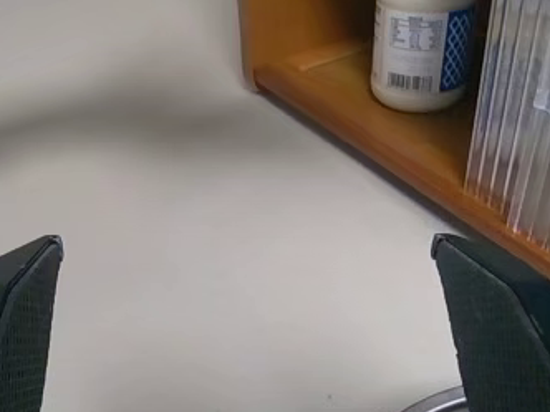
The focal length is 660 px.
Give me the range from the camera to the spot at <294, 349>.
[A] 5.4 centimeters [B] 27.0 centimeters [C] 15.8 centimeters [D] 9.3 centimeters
B
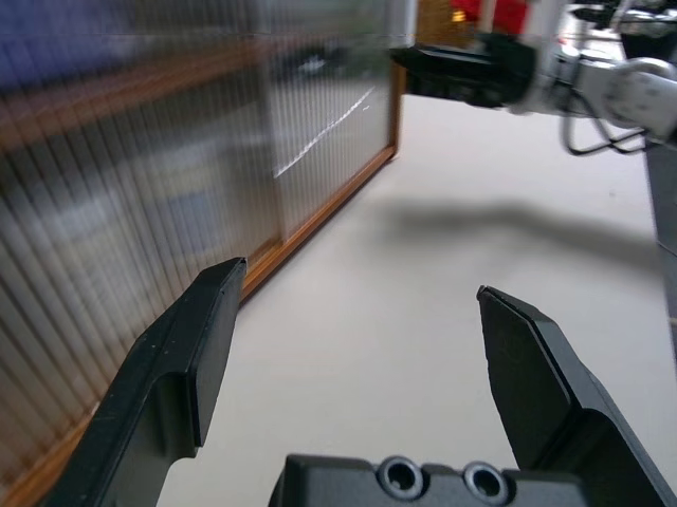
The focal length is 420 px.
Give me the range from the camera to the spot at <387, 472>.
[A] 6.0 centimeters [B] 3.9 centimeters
A
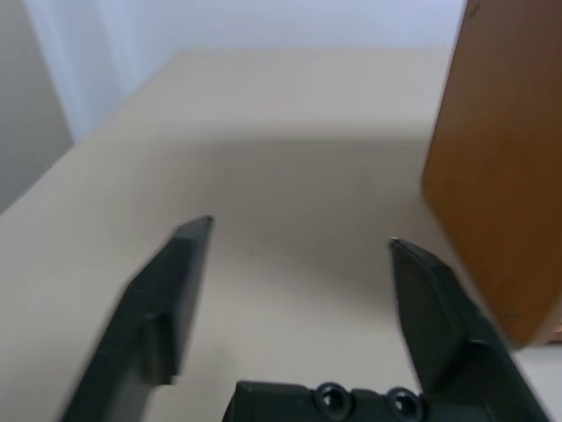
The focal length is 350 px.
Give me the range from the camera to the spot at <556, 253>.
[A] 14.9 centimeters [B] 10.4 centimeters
A
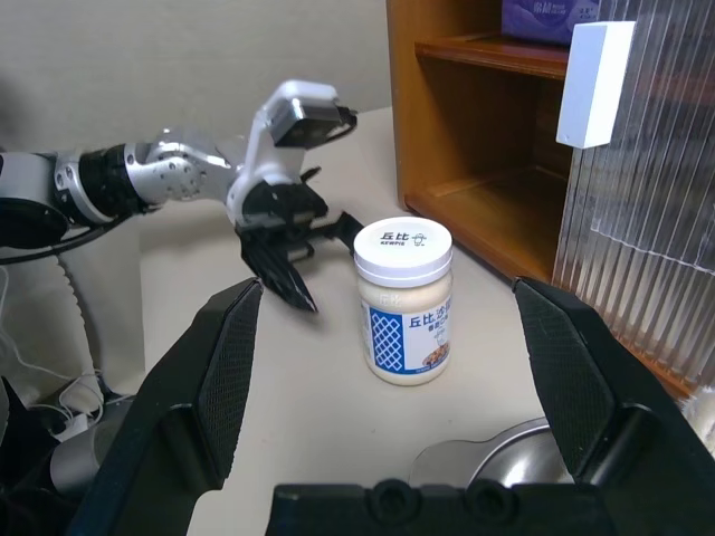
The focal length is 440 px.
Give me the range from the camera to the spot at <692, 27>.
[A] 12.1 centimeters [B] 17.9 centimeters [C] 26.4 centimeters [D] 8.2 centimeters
B
